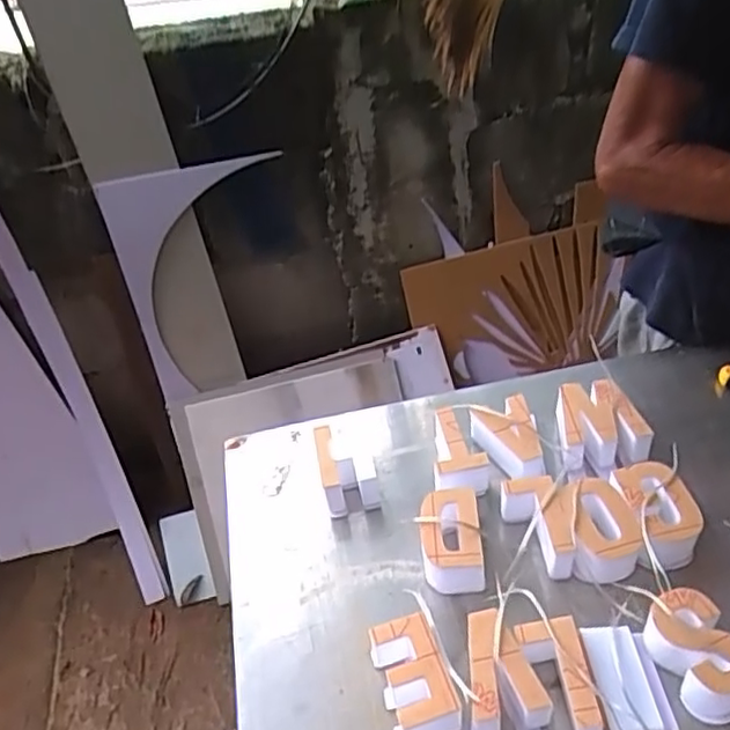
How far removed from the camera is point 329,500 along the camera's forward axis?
73.3cm

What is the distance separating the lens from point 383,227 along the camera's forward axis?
148.0 centimetres

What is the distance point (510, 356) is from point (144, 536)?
3.020 feet

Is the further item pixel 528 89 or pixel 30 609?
pixel 30 609

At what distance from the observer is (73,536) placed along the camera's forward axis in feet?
5.54

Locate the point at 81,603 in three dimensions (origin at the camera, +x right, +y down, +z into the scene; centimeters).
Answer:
(-60.6, 51.0, 157.0)

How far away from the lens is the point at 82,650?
147.9 centimetres

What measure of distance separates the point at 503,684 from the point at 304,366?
104.8 centimetres

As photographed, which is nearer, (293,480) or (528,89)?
(293,480)

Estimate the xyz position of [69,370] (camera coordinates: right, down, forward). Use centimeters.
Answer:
(-62.1, 1.2, 153.9)

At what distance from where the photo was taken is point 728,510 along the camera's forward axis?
2.272 ft

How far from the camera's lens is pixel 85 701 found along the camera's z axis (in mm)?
1411

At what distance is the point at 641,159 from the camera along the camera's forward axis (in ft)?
2.40

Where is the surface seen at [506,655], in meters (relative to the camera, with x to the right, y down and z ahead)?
(0.110, 0.226, 0.565)

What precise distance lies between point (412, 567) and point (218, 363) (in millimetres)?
918

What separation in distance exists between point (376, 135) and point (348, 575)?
0.88 metres

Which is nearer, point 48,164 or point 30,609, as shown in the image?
point 48,164

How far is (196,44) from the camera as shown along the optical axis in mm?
1173

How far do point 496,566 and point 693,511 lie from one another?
18.3 centimetres

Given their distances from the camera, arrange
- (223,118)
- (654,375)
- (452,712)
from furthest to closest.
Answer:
(223,118)
(654,375)
(452,712)

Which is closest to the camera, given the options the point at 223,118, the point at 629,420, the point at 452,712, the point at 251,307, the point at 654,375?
the point at 452,712

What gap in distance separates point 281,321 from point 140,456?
43.9cm

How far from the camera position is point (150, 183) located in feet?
4.27
